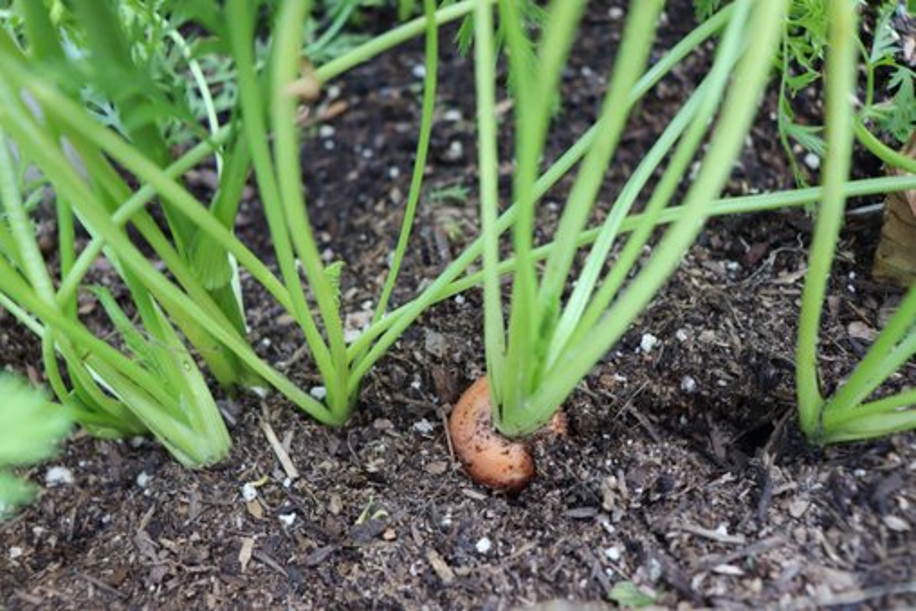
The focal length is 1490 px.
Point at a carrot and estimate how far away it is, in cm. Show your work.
Pixel: (491, 444)
Endpoints: (458, 401), (525, 485)
Span in pixels = √((525 - 458)² + (485 - 401)²) = 107 px
Real span ≈ 2.8 cm
Distance from the camera = focal length · real span / span in pixels = 1490 · 2.8 / 107 = 39.0 cm
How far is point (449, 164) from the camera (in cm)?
49.0
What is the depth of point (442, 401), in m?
0.41
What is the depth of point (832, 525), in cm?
36.0
